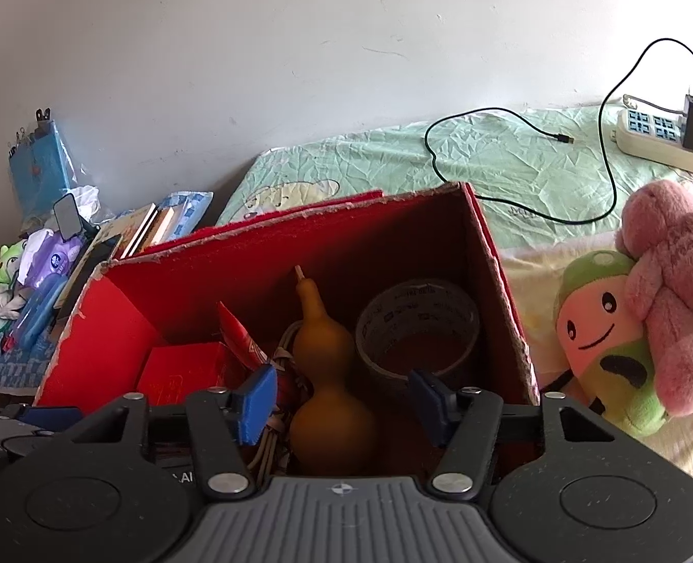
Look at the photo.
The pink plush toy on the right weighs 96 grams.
1. Using depth, how far is the gourd located at (327, 382) from the tape roll located at (419, 326)? A rough figure will do.
10 centimetres
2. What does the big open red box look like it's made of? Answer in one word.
Cardboard
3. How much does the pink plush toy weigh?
The pink plush toy weighs 96 grams.
4. Can you tell me which is farther away, the point at (41, 315) or the gourd located at (327, 382)?
the point at (41, 315)
5. How much further away from here is the point at (333, 42) than the tape roll located at (419, 326)? A rough figure will do.
20 centimetres
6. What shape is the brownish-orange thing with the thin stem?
Like an hourglass, with two rounded bulbs
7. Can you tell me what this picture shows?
A black gripper with blue-tipped fingers is held over an open red box of assorted items, with plush toys to the right, a cable and a power strip on a pale green cloth behind, and a cluttered pile to the left.
